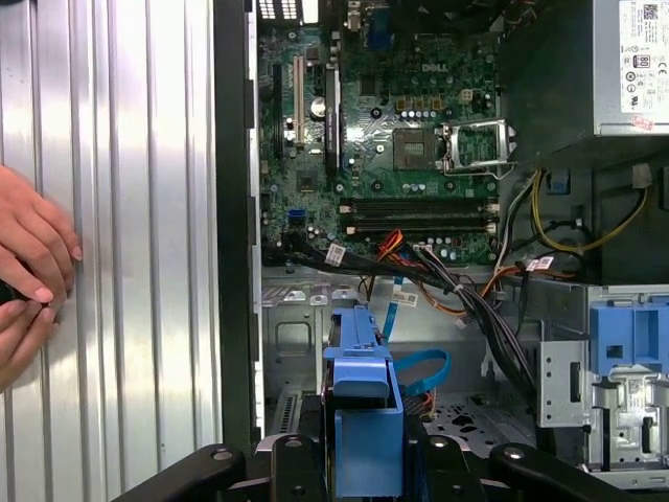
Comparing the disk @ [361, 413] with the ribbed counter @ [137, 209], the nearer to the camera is the disk.
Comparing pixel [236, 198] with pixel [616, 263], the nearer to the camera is pixel [236, 198].
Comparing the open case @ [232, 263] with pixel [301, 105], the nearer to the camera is the open case @ [232, 263].
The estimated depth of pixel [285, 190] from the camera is 42.0 cm.
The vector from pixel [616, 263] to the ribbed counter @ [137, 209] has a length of 49.0 cm.
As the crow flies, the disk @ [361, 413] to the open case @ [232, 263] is 16.3 cm.
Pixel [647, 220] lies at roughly 36.3 cm from the camera.
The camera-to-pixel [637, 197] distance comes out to 37.3 cm.
